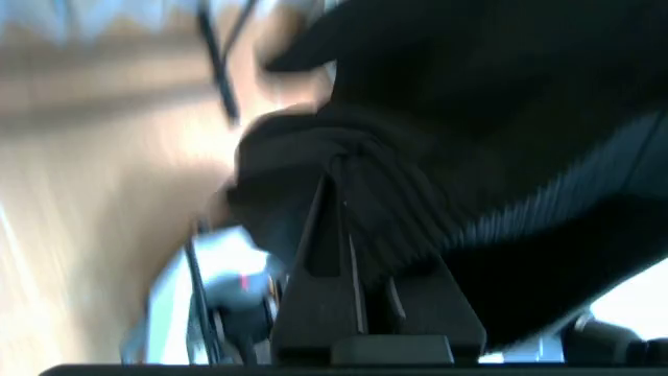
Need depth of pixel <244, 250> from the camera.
It's 36.1 in away.
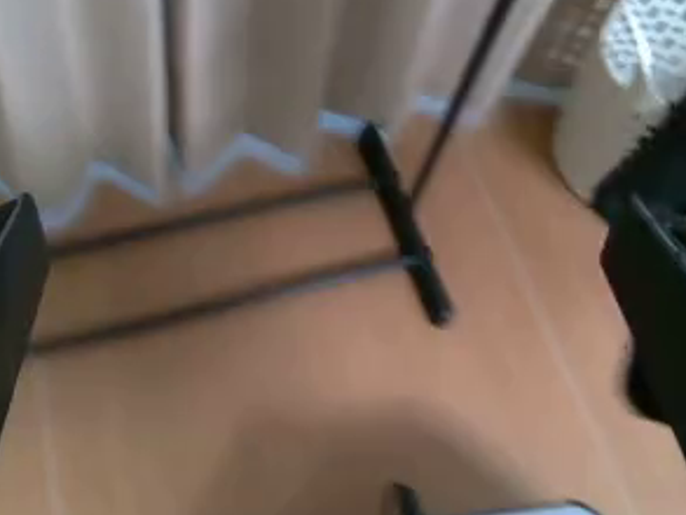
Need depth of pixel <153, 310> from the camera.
It's 49.3 in away.
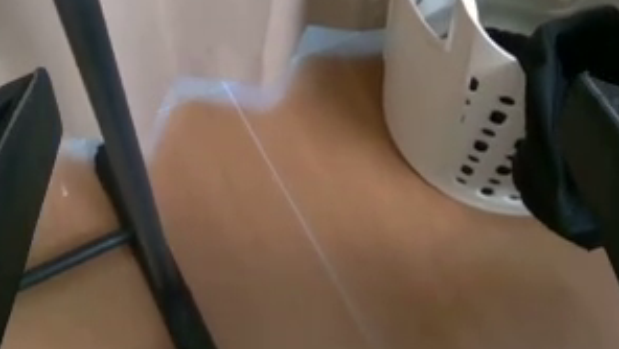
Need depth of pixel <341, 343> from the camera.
It's 31.1 in away.
